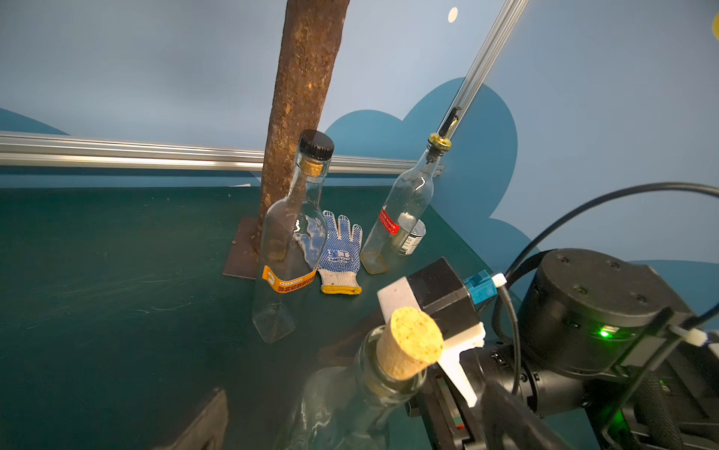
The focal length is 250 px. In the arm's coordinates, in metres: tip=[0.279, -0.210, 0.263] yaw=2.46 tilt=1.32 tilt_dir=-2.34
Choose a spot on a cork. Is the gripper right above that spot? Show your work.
Cork: at (412, 350)
Where the gripper would land: below the image
Offset right in the image ≈ 0.026 m
Offset up in the image ≈ 0.017 m
Image right, in the arm's axes = (cos(yaw), sin(yaw)) = (cos(2.46), sin(2.46)) = (-0.777, 0.630)
Image up, in the arm's axes = (-sin(yaw), cos(yaw)) = (-0.630, -0.777)
Move = offset right × image right + offset up × image up = 0.026 × (-0.777, 0.630) + 0.017 × (-0.630, -0.777) = (-0.031, 0.003) m
New position = tip + move = (0.279, -0.210) + (-0.031, 0.003) = (0.248, -0.207) m
Length of the move = √((-0.031)² + 0.003²) = 0.031 m
Lined up (within 0.02 m)? 0.031 ≥ 0.02, so no
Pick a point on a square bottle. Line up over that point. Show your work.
Square bottle: at (289, 242)
Where the gripper would land: below the image
Offset right in the image ≈ -0.039 m
Offset up in the image ≈ 0.143 m
Image right, in the arm's axes = (cos(yaw), sin(yaw)) = (cos(2.46), sin(2.46)) = (-0.777, 0.630)
Image up, in the arm's axes = (-sin(yaw), cos(yaw)) = (-0.630, -0.777)
Move = offset right × image right + offset up × image up = -0.039 × (-0.777, 0.630) + 0.143 × (-0.630, -0.777) = (-0.060, -0.136) m
New position = tip + move = (0.279, -0.210) + (-0.060, -0.136) = (0.219, -0.346) m
Length of the move = √((-0.060)² + (-0.136)²) = 0.149 m
Lined up before moving (within 0.02 m)? 0.149 ≥ 0.02, so no
